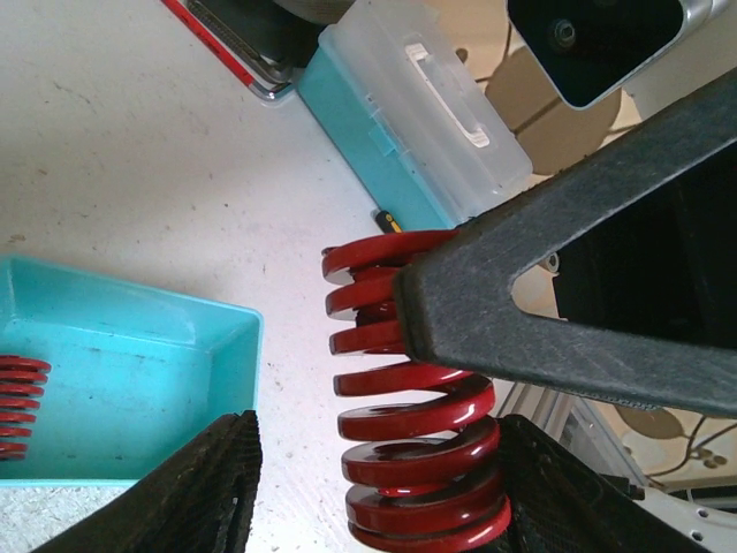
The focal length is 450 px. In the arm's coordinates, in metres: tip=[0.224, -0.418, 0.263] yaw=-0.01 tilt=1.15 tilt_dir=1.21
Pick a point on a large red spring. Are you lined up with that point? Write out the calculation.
Large red spring: pixel (426, 494)
Spot straight below the gripper: (379, 440)
Gap right in the image: about -0.002 m
Gap up in the image: about -0.013 m
Image right, in the arm's axes = (cos(yaw), sin(yaw)) = (cos(-0.01), sin(-0.01)) = (1.000, -0.010)
Image up, in the arm's axes = (-sin(yaw), cos(yaw)) = (0.010, 1.000)
Move = gap right * image right + gap up * image up = -0.002 * (1.000, -0.010) + (-0.013) * (0.010, 1.000) = (-0.002, -0.013) m
New position = tip + move = (0.224, -0.418) + (-0.002, -0.013) = (0.222, -0.431) m
Length of the move = sqrt((-0.002)^2 + (-0.013)^2) = 0.013 m
Lined up (within 0.02 m)? 0.013 < 0.02, so yes
